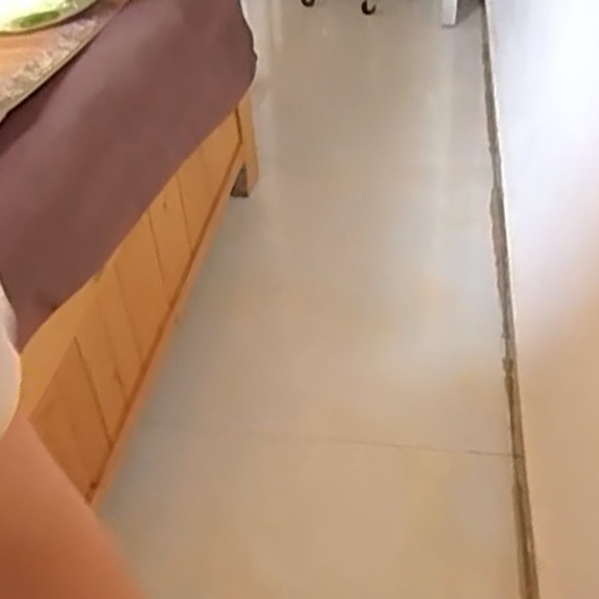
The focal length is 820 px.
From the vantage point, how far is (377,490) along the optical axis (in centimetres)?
121.3

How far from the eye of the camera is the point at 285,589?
1.18 meters

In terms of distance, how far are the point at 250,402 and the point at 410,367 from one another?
272mm

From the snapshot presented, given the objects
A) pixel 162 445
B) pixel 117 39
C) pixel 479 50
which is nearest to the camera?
pixel 117 39

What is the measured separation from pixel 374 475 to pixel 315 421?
0.12 meters

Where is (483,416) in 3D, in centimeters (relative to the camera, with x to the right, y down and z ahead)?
(27.7, 17.6, 125.3)

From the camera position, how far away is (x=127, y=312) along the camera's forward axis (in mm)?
1072

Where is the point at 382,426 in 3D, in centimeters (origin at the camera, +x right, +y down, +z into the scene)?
(12.5, 19.2, 124.8)

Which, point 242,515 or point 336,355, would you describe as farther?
point 336,355

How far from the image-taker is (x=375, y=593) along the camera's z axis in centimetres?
116.1

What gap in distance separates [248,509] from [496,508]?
1.171 feet

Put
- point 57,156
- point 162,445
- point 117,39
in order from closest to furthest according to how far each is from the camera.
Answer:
point 57,156, point 117,39, point 162,445

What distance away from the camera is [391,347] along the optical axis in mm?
1386

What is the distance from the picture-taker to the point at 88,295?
94.1 cm

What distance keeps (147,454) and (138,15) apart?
0.66 m

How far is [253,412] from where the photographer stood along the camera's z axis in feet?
4.17

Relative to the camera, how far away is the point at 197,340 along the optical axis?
132.0 centimetres

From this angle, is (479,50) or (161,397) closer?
(161,397)

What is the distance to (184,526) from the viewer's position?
1218 mm

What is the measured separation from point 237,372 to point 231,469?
0.489ft

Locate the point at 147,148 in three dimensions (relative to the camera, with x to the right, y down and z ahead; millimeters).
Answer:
(-204, -202, 1084)

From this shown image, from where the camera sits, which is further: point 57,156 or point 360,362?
point 360,362

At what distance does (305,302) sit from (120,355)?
443mm
